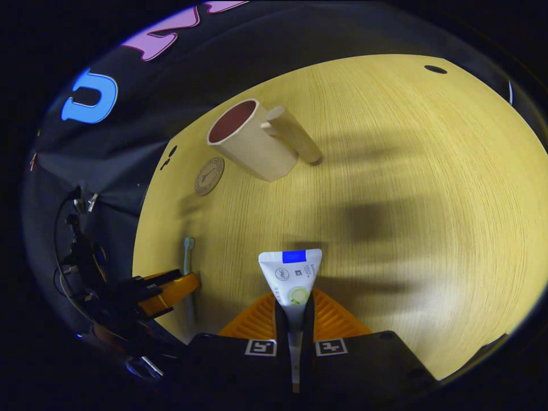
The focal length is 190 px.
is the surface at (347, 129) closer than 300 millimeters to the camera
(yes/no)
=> yes
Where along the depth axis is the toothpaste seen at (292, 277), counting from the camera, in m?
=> 0.111 meters
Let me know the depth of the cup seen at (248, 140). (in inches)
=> 7.0 inches
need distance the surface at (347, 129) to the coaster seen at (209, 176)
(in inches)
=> 10.6 inches
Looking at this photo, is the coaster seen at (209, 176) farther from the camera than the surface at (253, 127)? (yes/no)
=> yes
